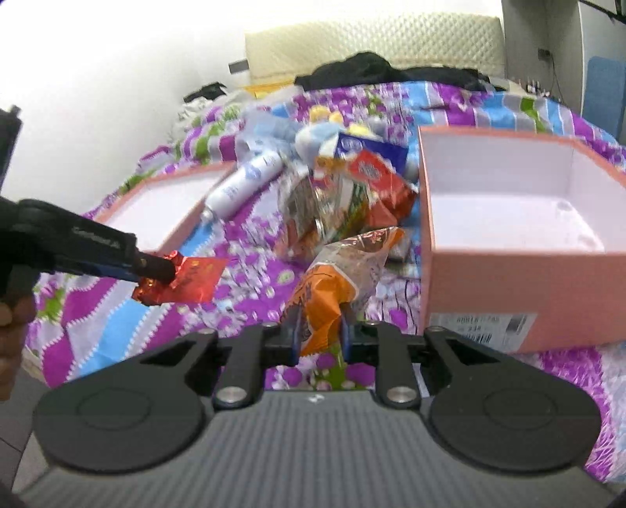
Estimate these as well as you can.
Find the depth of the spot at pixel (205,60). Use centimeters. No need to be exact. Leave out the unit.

187

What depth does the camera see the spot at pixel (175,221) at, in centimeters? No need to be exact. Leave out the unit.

53

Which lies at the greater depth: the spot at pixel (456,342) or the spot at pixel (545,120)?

spot at pixel (545,120)

